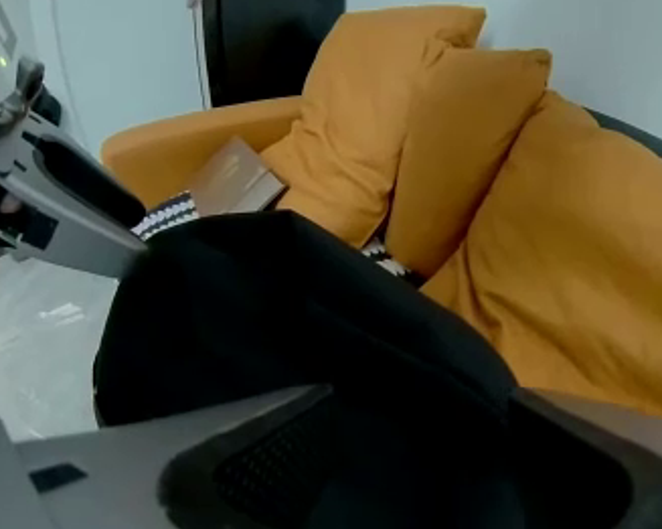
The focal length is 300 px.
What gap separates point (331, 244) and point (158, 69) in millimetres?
1281

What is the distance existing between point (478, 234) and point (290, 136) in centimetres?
42.5

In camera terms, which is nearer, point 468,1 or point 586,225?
point 586,225

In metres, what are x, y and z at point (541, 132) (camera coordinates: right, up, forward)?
(0.210, 0.135, 0.244)

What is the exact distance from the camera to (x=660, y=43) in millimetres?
158

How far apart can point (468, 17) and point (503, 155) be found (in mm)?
245

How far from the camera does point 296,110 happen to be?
0.64 metres

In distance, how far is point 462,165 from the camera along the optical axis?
33.3 cm

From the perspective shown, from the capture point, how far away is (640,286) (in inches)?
6.10

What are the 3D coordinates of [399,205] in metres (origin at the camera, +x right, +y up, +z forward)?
(0.101, 0.087, 0.443)

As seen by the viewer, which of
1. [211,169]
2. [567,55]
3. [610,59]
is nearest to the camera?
[610,59]

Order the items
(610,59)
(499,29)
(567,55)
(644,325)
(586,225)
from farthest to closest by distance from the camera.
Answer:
(499,29) → (567,55) → (610,59) → (586,225) → (644,325)

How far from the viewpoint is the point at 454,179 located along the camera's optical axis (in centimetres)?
34.7

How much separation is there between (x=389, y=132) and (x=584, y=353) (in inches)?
15.05

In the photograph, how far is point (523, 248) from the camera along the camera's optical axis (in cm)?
24.7

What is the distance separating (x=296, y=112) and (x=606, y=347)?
2.222 feet

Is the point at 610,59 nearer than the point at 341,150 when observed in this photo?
Yes

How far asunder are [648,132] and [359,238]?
438mm

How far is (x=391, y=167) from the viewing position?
1.454 ft

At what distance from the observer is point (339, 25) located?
0.52 meters

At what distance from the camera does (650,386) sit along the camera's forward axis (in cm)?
14.3

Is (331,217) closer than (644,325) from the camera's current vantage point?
No

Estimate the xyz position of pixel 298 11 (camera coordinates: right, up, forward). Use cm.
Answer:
(-12.1, 63.7, 65.6)
